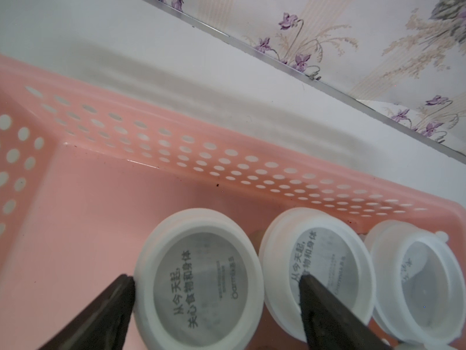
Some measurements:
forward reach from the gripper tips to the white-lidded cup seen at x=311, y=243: 3 centimeters
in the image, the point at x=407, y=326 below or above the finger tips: below
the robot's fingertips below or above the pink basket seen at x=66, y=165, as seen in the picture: below
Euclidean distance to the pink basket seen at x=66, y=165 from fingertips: 15 centimeters
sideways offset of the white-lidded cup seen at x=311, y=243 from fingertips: right: 6 centimeters
